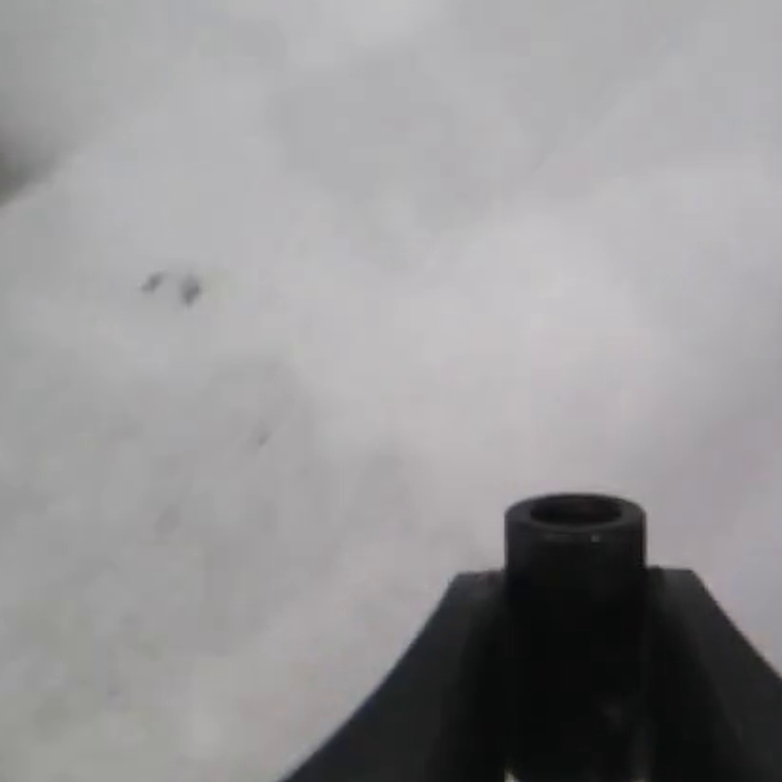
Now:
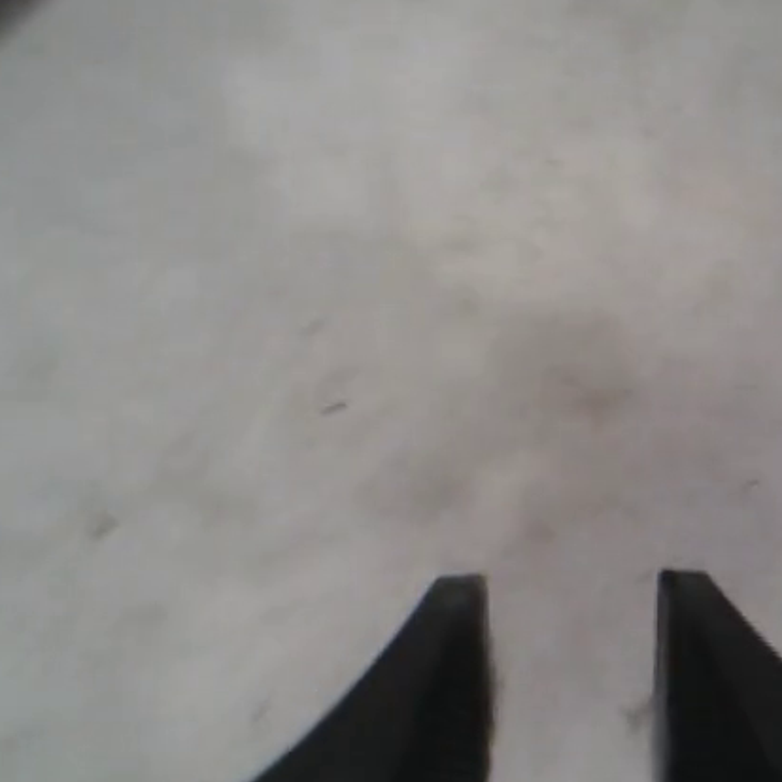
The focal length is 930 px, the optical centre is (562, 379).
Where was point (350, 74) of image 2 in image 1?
out of view
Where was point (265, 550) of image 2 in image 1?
out of view
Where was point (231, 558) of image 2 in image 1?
out of view
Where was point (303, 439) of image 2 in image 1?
out of view
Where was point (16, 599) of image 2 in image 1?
out of view
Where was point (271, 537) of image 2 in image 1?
out of view
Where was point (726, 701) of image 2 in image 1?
on the gripper
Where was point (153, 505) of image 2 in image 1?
out of view
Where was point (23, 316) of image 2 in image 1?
out of view
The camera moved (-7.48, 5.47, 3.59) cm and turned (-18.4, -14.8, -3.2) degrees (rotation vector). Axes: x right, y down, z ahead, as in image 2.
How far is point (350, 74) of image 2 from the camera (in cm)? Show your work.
Match in image 1: out of view, so can't triangulate
Estimated depth ~ 22.3 cm
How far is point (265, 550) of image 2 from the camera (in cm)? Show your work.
Match in image 1: out of view, so can't triangulate
Estimated depth ~ 20.2 cm
